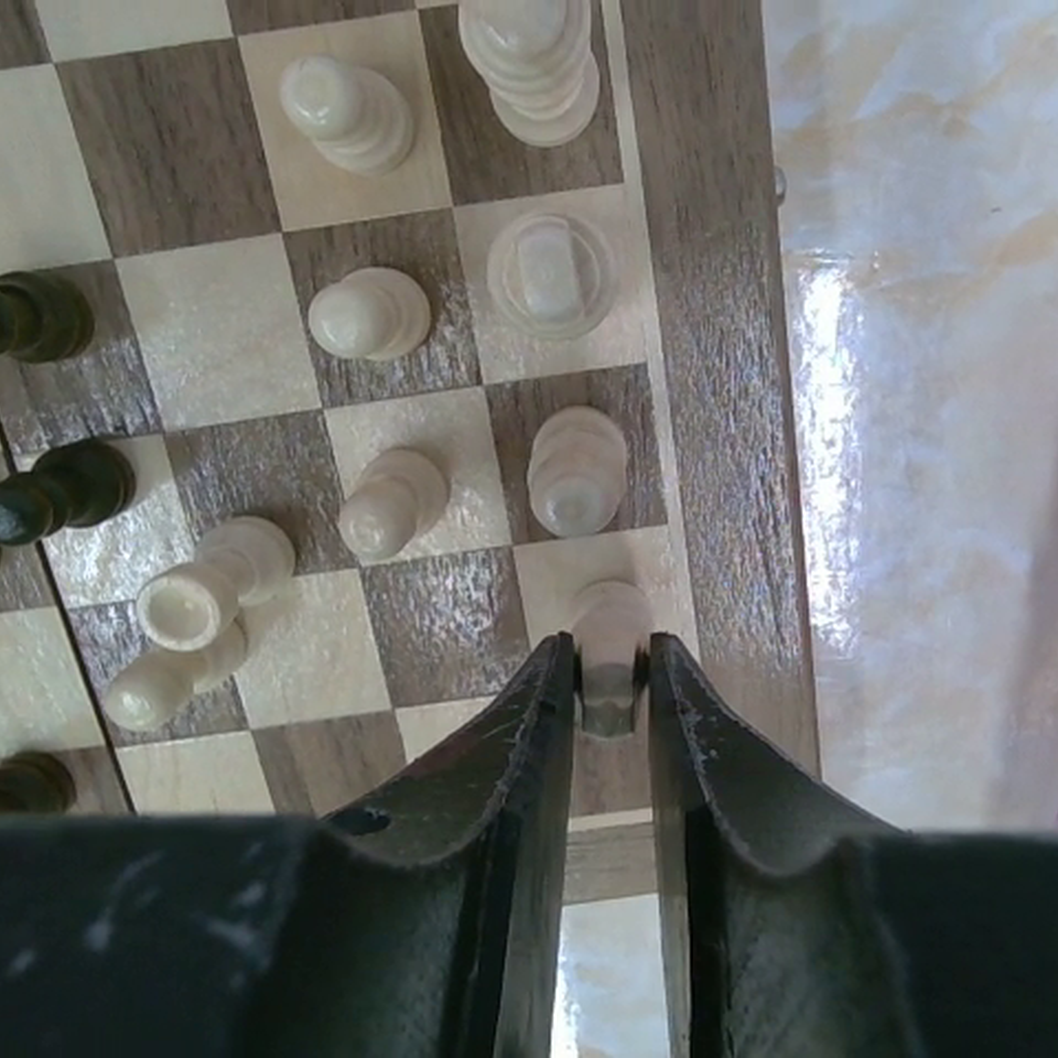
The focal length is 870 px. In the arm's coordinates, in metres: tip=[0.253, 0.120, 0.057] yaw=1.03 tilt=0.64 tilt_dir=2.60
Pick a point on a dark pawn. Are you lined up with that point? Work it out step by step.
Dark pawn: at (78, 486)
Spot straight below the gripper: (613, 653)
Offset right in the picture ≈ -0.092 m
Offset up in the picture ≈ 0.027 m
Picture right, in the arm's axes = (cos(yaw), sin(yaw)) = (cos(1.03), sin(1.03)) = (0.515, 0.857)
Picture up, in the arm's axes = (-sin(yaw), cos(yaw)) = (-0.857, 0.515)
Move = offset right × picture right + offset up × picture up = -0.092 × (0.515, 0.857) + 0.027 × (-0.857, 0.515) = (-0.071, -0.065) m
Target = tip + move = (0.253, 0.120) + (-0.071, -0.065) = (0.182, 0.055) m
Length of the move = √((-0.071)² + (-0.065)²) = 0.096 m
Lined up (within 0.02 m)? 0.096 ≥ 0.02, so no
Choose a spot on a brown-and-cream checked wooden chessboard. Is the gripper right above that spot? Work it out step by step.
Brown-and-cream checked wooden chessboard: at (113, 142)
Spot straight below the gripper: (613, 653)
Offset right in the picture ≈ -0.085 m
Offset up in the picture ≈ 0.085 m
Picture right, in the arm's axes = (cos(yaw), sin(yaw)) = (cos(1.03), sin(1.03)) = (0.515, 0.857)
Picture up, in the arm's axes = (-sin(yaw), cos(yaw)) = (-0.857, 0.515)
Move = offset right × picture right + offset up × picture up = -0.085 × (0.515, 0.857) + 0.085 × (-0.857, 0.515) = (-0.117, -0.029) m
Target = tip + move = (0.253, 0.120) + (-0.117, -0.029) = (0.136, 0.091) m
Length of the move = √((-0.117)² + (-0.029)²) = 0.121 m
Lined up (within 0.02 m)? 0.121 ≥ 0.02, so no
